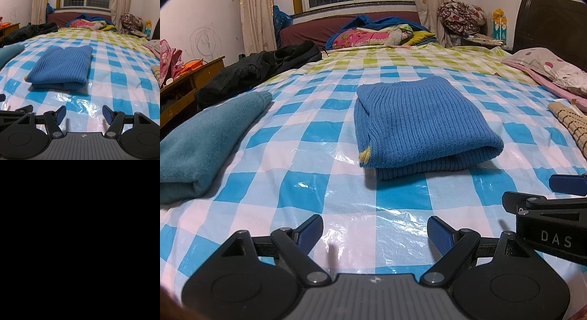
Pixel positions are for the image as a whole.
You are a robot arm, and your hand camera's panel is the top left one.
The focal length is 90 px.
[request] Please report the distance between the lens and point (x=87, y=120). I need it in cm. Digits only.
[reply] 17.3
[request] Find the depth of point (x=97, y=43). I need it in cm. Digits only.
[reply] 58.3
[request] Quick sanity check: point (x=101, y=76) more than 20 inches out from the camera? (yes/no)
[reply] no
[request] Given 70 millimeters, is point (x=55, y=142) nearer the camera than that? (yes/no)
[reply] yes
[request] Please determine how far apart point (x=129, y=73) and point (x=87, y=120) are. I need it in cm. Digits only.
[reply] 23.1
